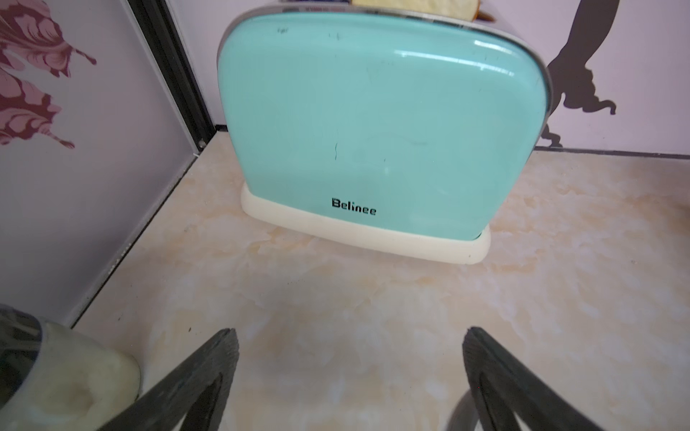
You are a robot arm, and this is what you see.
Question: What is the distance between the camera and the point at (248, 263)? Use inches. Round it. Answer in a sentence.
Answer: The distance between the lens and the point at (248, 263) is 10 in.

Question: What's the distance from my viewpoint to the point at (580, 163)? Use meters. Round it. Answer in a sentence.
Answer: The camera is separated from the point at (580, 163) by 0.39 m.

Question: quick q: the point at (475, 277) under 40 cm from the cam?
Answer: Yes

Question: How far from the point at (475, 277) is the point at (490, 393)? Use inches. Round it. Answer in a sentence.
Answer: Measured in 3D, the distance from the point at (490, 393) to the point at (475, 277) is 8 in.

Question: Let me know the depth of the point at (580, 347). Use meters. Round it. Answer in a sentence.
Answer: The point at (580, 347) appears at a camera distance of 0.21 m.

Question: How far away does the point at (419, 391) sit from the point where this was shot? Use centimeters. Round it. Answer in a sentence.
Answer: The point at (419, 391) sits 19 cm from the camera.

